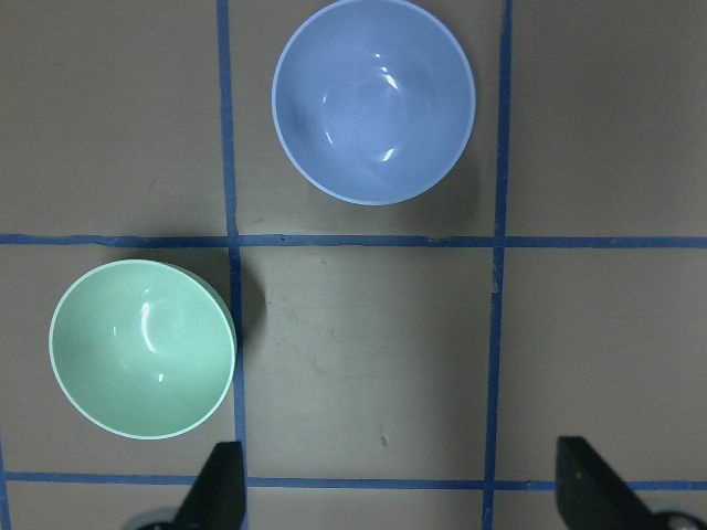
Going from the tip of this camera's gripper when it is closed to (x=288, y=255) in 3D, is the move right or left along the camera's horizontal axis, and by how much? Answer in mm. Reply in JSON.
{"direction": "left", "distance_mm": 74}

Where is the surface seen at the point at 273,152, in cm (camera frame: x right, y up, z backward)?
(-7.4, 10.1, -45.4)

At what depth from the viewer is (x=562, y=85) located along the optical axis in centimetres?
44.1

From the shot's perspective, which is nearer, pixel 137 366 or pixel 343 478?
pixel 137 366

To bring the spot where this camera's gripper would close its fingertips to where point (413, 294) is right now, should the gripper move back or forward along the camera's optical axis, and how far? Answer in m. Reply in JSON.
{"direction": "forward", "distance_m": 0.311}

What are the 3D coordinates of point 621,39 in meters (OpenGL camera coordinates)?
(0.225, 0.194, -0.435)

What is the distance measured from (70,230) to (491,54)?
406 mm

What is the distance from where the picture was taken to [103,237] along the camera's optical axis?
469 mm

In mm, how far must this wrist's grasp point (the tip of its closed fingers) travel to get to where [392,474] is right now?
369

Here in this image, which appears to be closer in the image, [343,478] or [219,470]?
[219,470]

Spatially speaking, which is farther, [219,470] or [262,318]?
[262,318]

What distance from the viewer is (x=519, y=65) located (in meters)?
0.44

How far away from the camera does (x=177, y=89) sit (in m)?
0.45

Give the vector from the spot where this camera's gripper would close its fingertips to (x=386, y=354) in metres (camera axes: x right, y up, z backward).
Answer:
(0.015, -0.025, -0.320)

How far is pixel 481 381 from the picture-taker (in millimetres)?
483

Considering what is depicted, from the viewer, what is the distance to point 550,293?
0.47m

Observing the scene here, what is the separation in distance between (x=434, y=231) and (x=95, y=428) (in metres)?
0.38

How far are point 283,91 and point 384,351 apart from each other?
246 mm

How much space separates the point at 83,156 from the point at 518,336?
0.43 metres

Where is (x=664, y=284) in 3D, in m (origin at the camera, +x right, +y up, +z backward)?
(0.280, -0.016, -0.465)

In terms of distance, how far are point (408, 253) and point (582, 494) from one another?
1.131 feet

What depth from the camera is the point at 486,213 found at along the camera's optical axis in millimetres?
459

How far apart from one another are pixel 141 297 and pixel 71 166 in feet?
0.44

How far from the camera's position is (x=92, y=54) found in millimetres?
443

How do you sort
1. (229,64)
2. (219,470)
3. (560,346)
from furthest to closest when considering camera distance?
1. (560,346)
2. (229,64)
3. (219,470)

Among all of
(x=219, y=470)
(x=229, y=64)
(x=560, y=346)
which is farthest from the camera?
(x=560, y=346)

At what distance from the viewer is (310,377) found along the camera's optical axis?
48.5 cm
